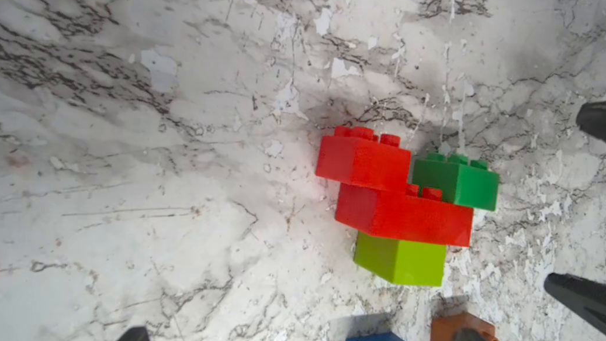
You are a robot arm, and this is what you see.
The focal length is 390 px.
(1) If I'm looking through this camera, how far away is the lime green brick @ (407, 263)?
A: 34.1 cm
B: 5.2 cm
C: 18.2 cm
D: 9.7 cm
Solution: C
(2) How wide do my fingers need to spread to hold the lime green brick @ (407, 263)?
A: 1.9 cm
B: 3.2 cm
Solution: A
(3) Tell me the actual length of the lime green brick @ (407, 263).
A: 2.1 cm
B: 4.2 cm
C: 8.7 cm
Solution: B
